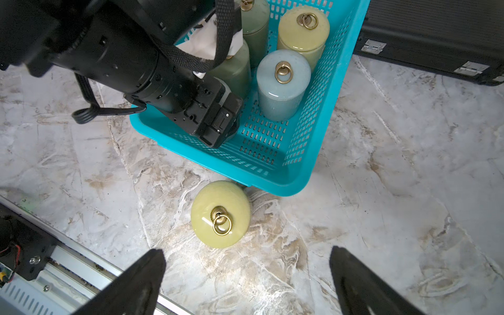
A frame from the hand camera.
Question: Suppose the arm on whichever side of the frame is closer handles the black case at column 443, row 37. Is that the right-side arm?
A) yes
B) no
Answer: A)

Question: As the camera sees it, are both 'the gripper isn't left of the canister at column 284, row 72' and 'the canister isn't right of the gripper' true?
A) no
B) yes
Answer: A)

